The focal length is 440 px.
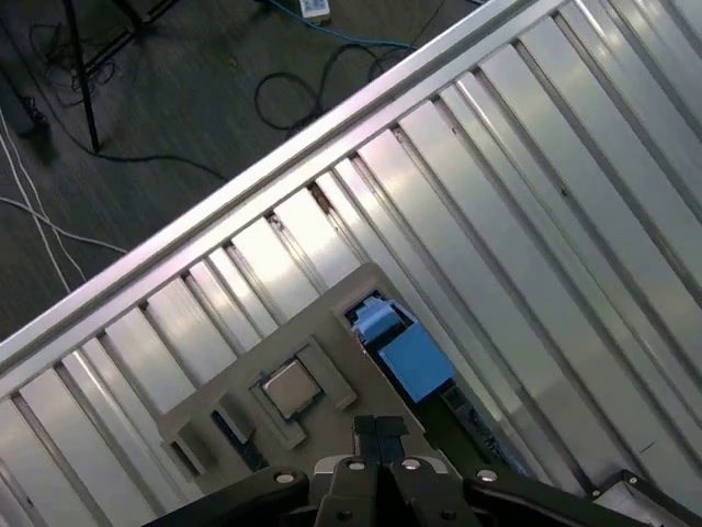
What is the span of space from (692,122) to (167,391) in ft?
1.535

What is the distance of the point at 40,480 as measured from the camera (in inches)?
12.98

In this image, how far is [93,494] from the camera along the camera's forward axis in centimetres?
33.0

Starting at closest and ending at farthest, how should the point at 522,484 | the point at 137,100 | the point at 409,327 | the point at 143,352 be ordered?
the point at 522,484, the point at 409,327, the point at 143,352, the point at 137,100

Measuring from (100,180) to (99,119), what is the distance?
16.9 cm

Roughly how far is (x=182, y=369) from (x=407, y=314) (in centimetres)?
22.3

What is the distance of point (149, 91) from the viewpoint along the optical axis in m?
1.183

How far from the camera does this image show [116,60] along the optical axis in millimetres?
1182

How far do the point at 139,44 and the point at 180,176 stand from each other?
382 mm

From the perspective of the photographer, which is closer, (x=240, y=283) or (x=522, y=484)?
(x=522, y=484)

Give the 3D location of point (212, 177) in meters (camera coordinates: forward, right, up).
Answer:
(1.183, -0.370, 0.248)

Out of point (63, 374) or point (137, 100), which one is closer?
point (63, 374)

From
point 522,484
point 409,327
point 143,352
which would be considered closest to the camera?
point 522,484

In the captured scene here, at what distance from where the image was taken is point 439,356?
17.8 centimetres

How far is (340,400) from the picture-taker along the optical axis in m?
0.318

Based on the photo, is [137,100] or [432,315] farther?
[137,100]

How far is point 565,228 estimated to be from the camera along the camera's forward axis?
34.3 centimetres

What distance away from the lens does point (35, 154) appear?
3.857ft

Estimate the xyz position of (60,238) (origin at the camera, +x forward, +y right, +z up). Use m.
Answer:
(1.172, -0.782, 0.080)

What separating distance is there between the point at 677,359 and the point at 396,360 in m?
0.292

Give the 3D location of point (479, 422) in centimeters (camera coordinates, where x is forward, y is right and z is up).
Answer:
(18.3, 5.5, -6.5)

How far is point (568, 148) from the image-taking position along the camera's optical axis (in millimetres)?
345

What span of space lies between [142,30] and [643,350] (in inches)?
53.72
